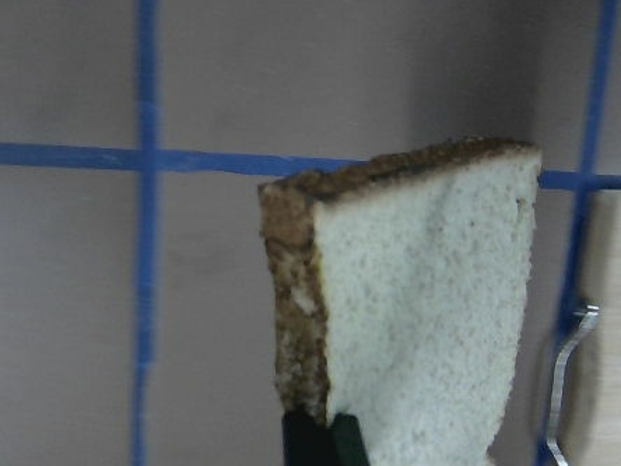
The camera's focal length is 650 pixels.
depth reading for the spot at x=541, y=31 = 13.4 inches
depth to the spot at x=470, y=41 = 13.1 inches
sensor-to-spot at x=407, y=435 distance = 7.2 inches
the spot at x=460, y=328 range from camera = 7.6 inches
